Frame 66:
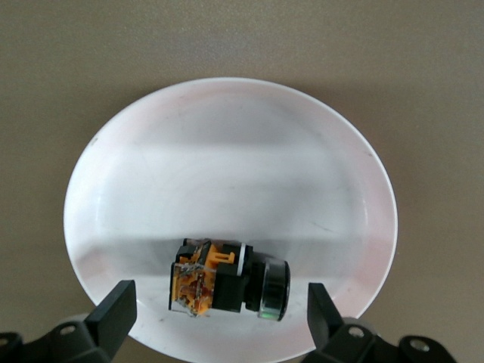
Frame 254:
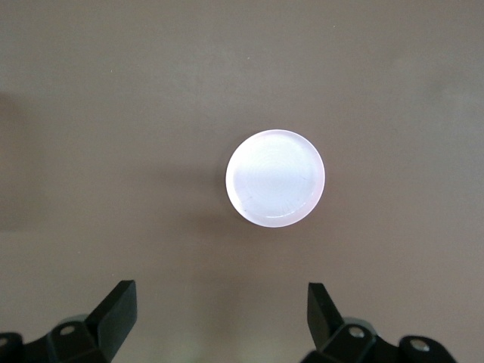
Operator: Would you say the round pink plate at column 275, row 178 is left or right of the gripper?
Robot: Right
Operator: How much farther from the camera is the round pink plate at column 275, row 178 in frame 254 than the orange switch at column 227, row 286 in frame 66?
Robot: 40.1 cm
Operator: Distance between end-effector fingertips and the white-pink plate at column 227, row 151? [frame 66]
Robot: 7.7 cm
